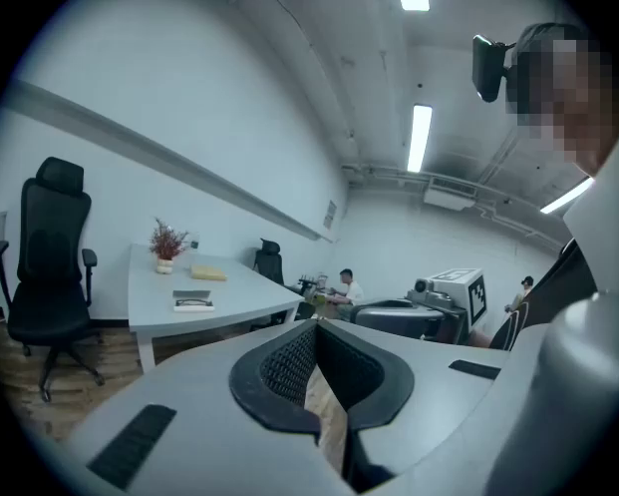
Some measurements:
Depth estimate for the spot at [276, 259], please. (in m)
1.892 m
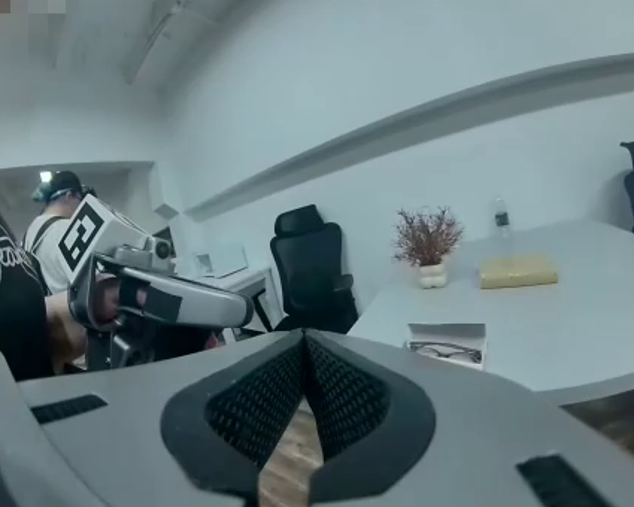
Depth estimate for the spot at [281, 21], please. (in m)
1.088 m
